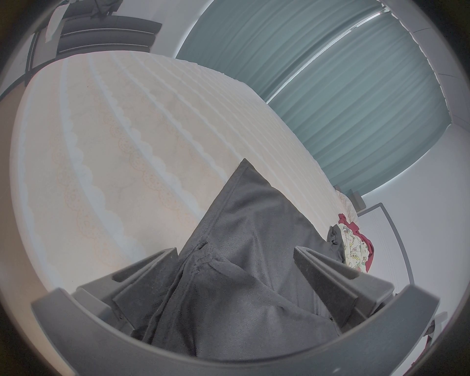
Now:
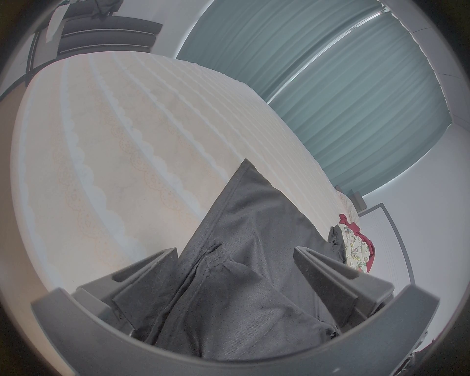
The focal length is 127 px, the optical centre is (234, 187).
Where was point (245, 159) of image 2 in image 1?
[244, 159]
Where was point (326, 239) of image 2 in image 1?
[325, 239]
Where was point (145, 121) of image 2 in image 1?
[144, 121]
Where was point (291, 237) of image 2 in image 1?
[290, 237]
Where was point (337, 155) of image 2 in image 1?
[336, 155]
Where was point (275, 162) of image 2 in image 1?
[274, 162]
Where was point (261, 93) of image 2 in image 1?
[260, 92]
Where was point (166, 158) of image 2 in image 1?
[165, 158]
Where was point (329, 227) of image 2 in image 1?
[328, 227]
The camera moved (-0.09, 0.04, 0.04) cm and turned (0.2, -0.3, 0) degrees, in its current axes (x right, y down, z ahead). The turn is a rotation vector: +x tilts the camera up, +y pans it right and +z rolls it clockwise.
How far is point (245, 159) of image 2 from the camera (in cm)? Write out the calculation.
In image 1: (244, 159)
Lens distortion: small
Corrected for the turn = (244, 159) rotated by (-0.2, 0.3, 0) degrees = (245, 159)
Disparity in x = 245 - 245 = 0 px, too small to triangulate
Depth ≈ 25.9 cm
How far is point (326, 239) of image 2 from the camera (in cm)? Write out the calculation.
In image 1: (325, 239)
Lens distortion: too large to triangulate
Depth ≈ 35.4 cm
